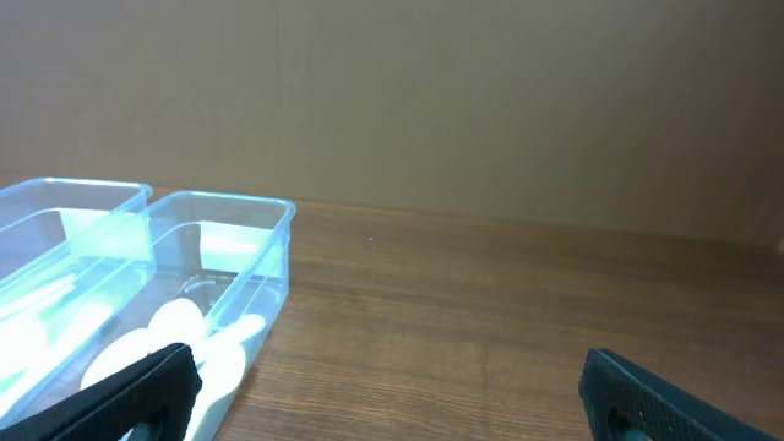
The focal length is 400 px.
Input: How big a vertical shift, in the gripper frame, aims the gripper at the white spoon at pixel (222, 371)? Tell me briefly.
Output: Target offset 16.2 cm down.
